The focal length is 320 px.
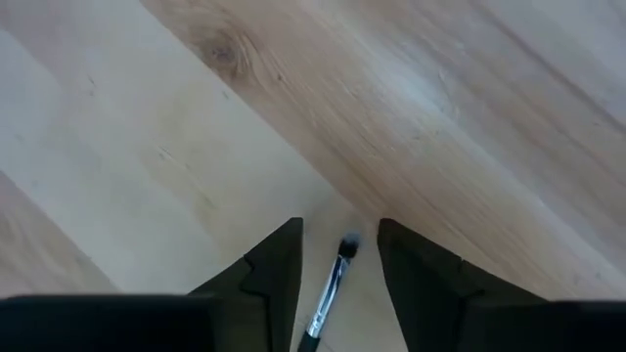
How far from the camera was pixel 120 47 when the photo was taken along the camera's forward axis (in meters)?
0.102

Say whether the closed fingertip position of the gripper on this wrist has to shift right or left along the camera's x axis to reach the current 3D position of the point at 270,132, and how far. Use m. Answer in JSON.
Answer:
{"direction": "left", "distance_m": 0.024}

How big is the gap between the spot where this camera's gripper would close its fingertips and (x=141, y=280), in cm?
7.2

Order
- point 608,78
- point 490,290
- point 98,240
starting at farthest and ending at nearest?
point 98,240 → point 608,78 → point 490,290

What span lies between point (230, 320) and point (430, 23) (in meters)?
0.092

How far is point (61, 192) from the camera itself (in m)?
0.110

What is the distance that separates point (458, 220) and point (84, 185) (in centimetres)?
12.3

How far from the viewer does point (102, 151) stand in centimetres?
10.7

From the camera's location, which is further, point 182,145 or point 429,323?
point 182,145

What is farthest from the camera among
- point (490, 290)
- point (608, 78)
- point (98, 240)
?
point (98, 240)

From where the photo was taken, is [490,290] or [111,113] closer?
[490,290]

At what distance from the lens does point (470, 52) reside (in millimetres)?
91

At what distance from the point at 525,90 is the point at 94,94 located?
13.4 cm

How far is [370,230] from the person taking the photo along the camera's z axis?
9.9 centimetres

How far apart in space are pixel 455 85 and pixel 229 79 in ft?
0.223

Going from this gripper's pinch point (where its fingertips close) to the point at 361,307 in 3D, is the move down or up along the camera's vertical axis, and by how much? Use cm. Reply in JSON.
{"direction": "down", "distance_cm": 2.3}

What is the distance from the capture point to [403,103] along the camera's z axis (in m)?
0.094

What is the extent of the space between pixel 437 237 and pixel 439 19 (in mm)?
64

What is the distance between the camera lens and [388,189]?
0.097 metres

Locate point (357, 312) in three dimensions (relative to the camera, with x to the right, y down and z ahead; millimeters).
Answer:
(14, 43, 102)

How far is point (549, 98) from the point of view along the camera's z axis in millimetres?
90

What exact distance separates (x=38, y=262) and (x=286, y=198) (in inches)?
3.70

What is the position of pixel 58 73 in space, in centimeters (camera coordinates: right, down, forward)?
(-8.5, -3.4, 10.6)

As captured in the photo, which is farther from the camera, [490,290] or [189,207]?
[189,207]

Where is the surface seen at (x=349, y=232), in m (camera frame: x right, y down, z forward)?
(0.011, 0.017, 0.100)

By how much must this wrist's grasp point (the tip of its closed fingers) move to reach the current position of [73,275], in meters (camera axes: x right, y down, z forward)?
(-0.096, 0.016, 0.003)

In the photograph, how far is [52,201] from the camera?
0.111m
